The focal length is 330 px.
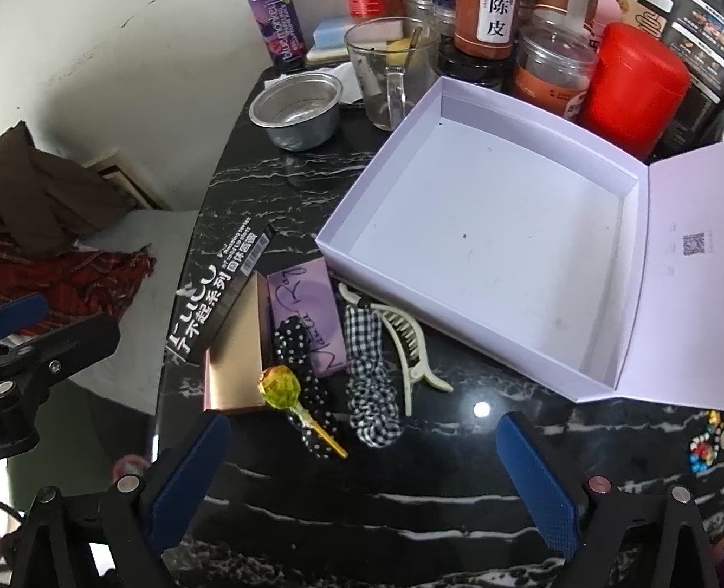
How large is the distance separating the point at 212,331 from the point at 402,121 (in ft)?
0.74

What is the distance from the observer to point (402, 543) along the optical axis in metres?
0.19

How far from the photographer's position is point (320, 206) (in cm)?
30.3

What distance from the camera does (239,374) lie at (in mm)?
216

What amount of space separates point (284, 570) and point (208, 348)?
18.8 cm

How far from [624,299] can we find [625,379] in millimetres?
71

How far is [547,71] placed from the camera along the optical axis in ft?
0.75

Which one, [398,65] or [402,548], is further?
[398,65]

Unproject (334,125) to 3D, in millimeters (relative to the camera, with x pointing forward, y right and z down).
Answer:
(313, -28, -174)

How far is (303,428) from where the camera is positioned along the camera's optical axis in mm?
211

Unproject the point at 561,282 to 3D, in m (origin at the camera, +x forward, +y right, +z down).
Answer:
(0.241, 0.164, -0.012)

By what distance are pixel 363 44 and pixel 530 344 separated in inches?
13.09

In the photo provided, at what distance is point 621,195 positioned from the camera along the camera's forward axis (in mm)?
256

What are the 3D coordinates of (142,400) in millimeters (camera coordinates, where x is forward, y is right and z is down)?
(566, -462, 217)

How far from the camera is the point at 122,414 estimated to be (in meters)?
0.84

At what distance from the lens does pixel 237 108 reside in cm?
53.0

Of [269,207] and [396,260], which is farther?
[269,207]

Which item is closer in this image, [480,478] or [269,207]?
[480,478]

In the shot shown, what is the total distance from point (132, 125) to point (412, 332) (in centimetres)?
73.4

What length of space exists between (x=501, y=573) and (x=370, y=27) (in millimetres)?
517

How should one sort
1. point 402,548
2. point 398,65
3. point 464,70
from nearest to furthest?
point 402,548 < point 398,65 < point 464,70

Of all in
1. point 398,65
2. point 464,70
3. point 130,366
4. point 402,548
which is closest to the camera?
point 402,548

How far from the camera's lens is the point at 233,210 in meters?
0.32
